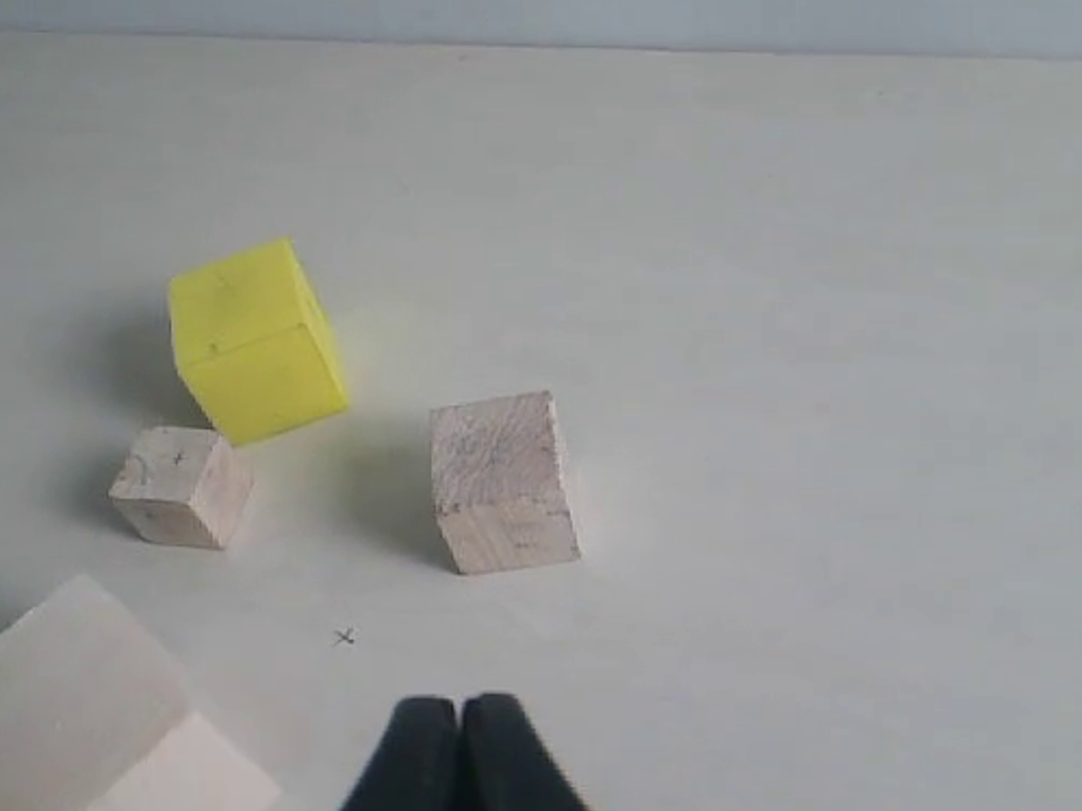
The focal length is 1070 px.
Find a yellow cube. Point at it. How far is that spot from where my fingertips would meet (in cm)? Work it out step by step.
Where the fingertips would meet: pixel (458, 776), depth ≈ 12.0 cm
Yellow cube: pixel (254, 337), depth ≈ 45.9 cm
Forward = object depth - fingertip depth = 45.9 - 12.0 = 33.9 cm
Right of the fingertips ≈ -8.3 cm
Down from the fingertips ≈ -9.4 cm
Total distance = √(forward² + right² + down²) = √(33.9² + (-8.3)² + (-9.4)²) = 36.1 cm
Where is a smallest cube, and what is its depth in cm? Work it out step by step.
Pixel: (181, 488)
Edge pixels: (129, 460), (240, 515)
Apparent size = √((240 - 129)² + (515 - 460)²) = 124 px
Real size ≈ 5.3 cm
Depth = focal length × real size / apparent size = 1070 × 5.3 / 124 = 45.7 cm
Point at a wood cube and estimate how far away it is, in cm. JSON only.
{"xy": [85, 781], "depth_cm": 33.3}
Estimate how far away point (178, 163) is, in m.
0.66
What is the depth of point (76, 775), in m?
0.34
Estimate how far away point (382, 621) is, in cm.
43.8
